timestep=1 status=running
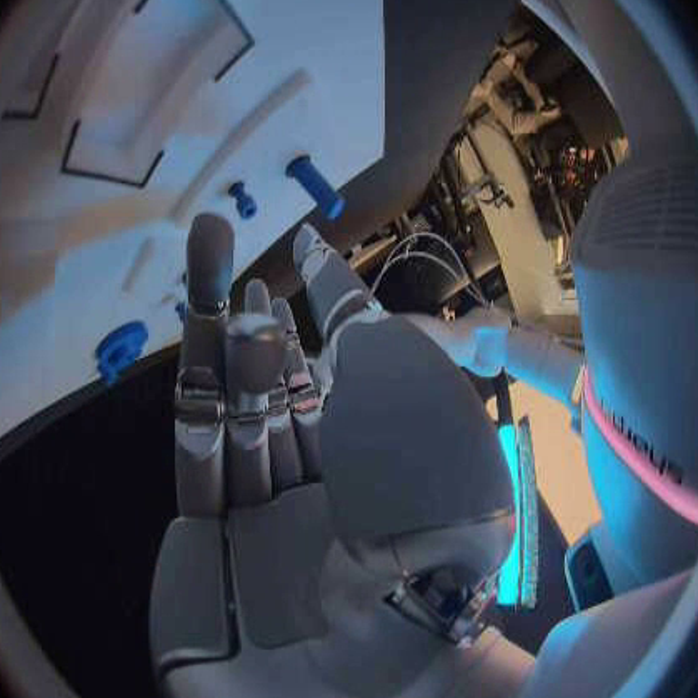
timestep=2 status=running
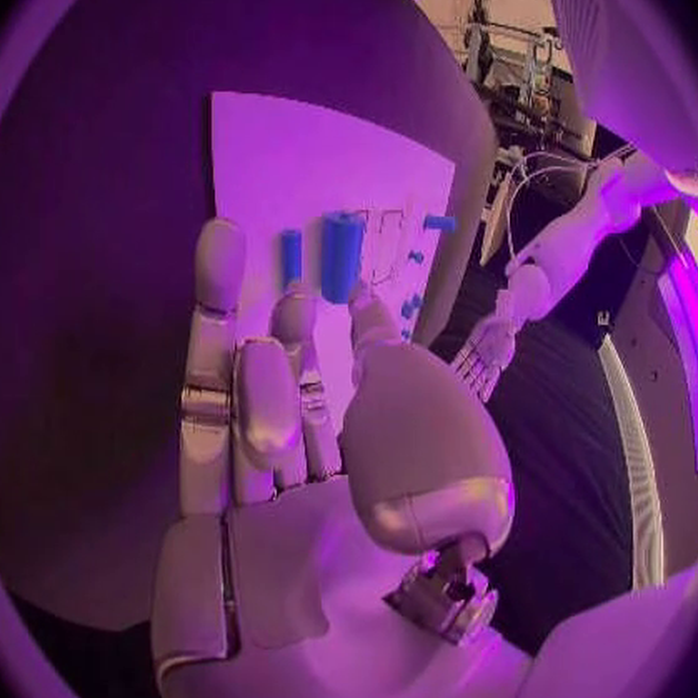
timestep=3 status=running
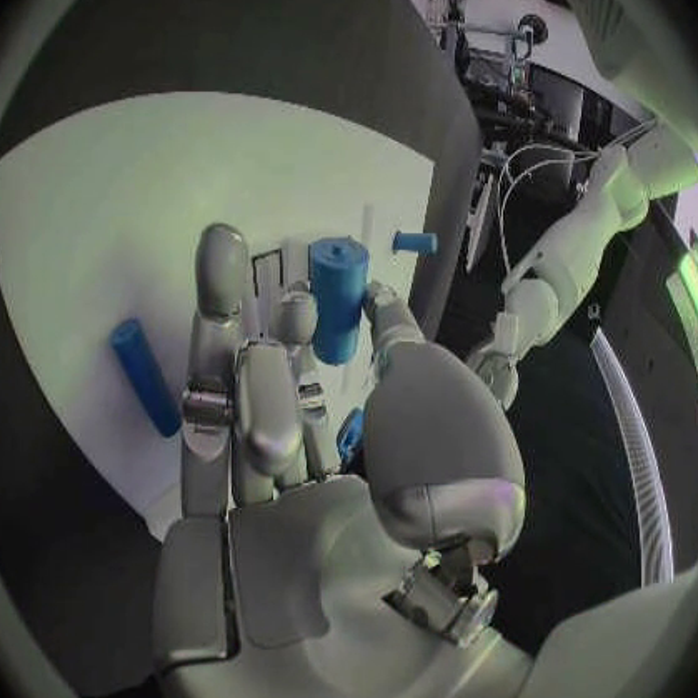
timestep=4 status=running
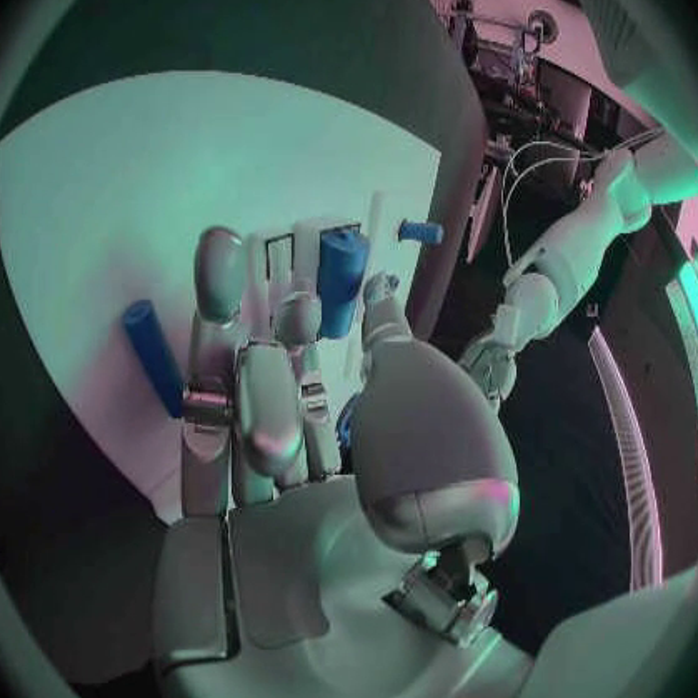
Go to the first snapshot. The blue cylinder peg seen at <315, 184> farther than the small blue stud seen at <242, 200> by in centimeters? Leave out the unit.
2.0
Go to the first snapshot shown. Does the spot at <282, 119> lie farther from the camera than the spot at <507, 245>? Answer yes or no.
No
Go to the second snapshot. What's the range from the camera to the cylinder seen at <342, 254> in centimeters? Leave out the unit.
16.8
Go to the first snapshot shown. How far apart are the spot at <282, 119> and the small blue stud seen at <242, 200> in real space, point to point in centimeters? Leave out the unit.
4.8
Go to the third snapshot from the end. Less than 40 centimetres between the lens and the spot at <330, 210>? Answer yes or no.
Yes
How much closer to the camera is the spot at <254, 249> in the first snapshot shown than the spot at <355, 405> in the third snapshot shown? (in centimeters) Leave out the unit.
8.4
